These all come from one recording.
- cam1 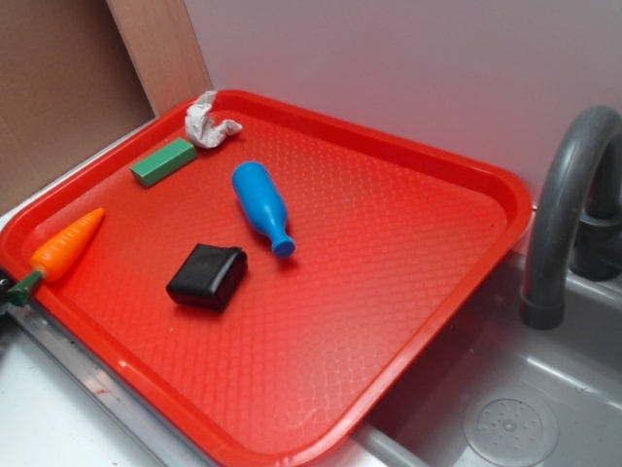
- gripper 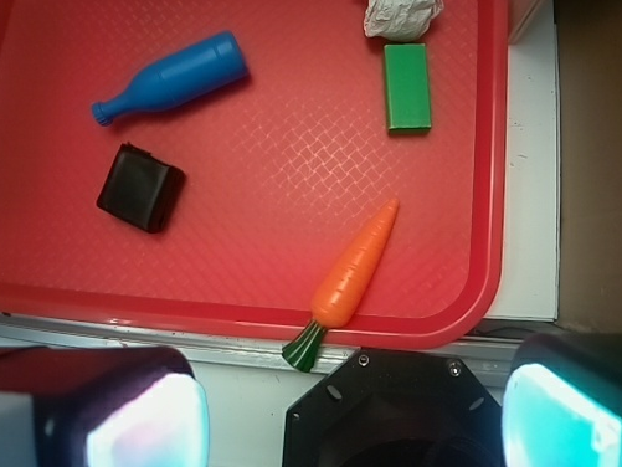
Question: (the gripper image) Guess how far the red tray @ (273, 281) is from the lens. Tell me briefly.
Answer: 29.3 centimetres from the camera.

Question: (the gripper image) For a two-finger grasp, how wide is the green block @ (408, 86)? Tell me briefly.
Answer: It measures about 3.2 centimetres.

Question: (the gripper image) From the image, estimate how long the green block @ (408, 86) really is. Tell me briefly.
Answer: Roughly 6.4 centimetres at its longest.

